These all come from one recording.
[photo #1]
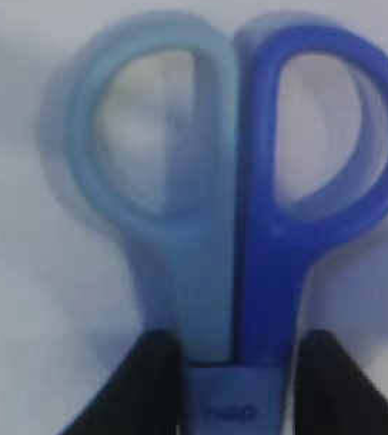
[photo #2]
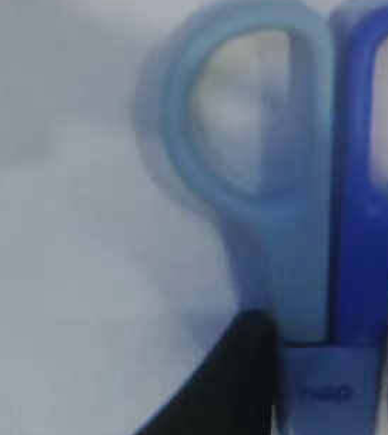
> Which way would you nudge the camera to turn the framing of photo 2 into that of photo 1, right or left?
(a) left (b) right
b
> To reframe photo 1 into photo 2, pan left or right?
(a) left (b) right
a
